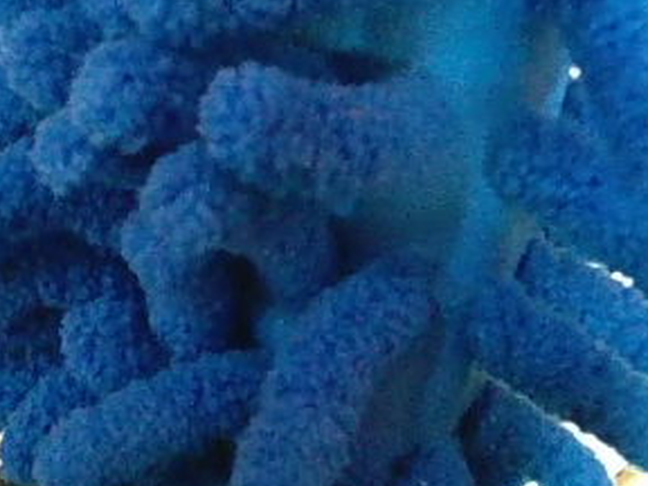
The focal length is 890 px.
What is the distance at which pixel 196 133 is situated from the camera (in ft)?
0.24

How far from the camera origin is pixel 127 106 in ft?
0.23

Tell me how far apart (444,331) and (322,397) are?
0.052ft

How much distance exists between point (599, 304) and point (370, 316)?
31mm

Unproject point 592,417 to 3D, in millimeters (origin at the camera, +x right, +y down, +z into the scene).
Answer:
(25, 16, 84)

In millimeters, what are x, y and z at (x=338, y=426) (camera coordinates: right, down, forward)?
(1, 15, 72)

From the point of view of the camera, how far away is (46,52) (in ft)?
0.25

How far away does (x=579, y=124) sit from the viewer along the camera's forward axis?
0.08 m

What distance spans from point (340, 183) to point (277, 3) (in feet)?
0.05

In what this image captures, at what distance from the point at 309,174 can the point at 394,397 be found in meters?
0.02

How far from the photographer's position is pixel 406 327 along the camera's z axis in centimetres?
7.7

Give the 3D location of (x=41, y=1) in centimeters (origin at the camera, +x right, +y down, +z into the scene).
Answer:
(-2.7, -2.3, 8.1)

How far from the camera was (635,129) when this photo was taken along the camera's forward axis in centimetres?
7.4

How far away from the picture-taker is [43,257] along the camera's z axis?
0.285ft

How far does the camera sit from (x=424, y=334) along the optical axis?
8.0cm

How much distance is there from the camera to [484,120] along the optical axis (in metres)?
0.08
